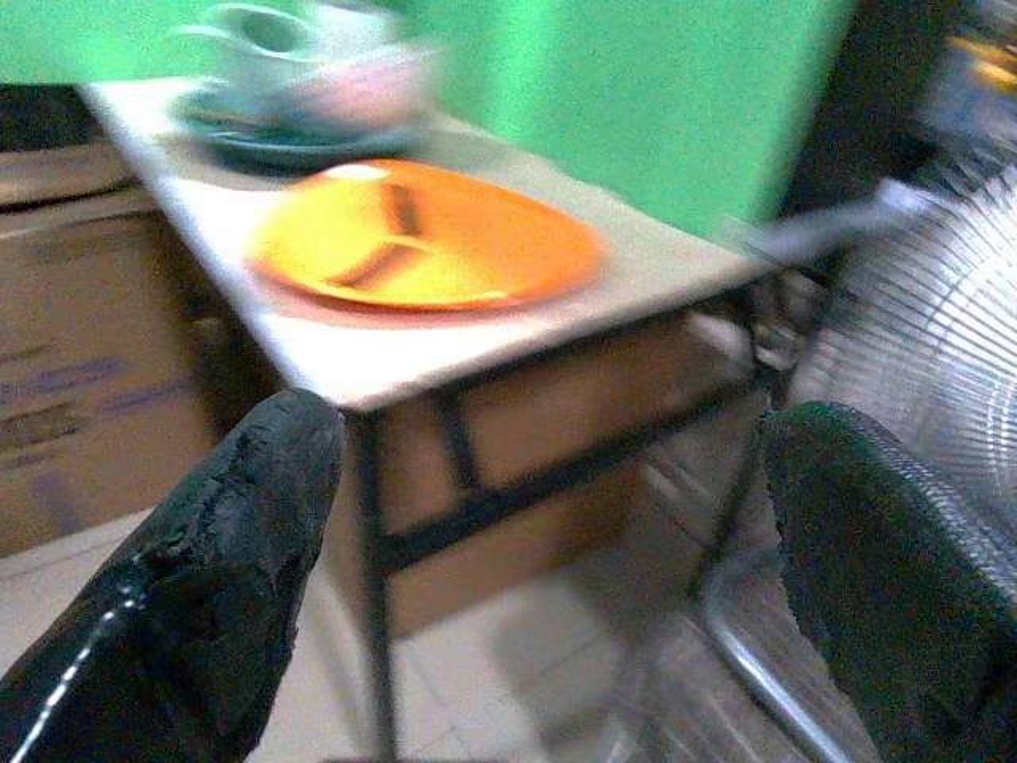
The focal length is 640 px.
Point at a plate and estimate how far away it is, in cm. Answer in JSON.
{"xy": [383, 231], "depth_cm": 43.8}
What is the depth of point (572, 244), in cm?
43.7
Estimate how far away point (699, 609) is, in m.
0.527
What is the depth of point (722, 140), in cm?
45.2
